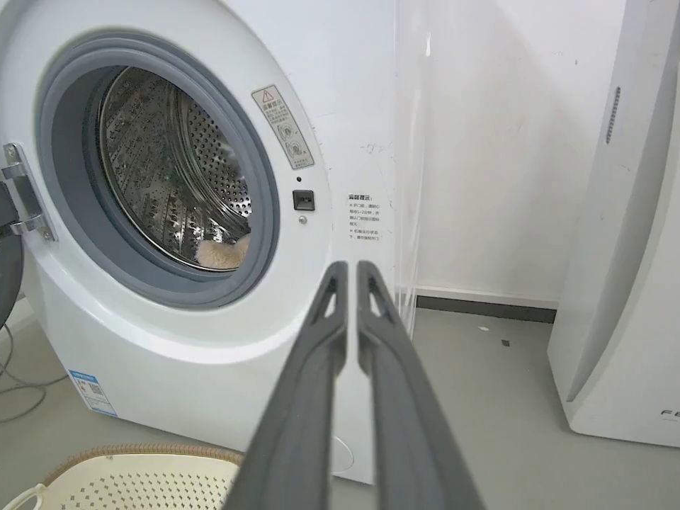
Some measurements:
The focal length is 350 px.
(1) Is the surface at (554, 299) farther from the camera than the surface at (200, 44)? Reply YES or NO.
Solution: YES
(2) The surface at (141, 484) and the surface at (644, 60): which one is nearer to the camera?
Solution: the surface at (644, 60)
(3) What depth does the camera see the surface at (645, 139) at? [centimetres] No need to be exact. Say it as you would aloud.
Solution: forty centimetres
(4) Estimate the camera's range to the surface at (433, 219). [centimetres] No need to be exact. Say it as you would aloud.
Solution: eighty-four centimetres
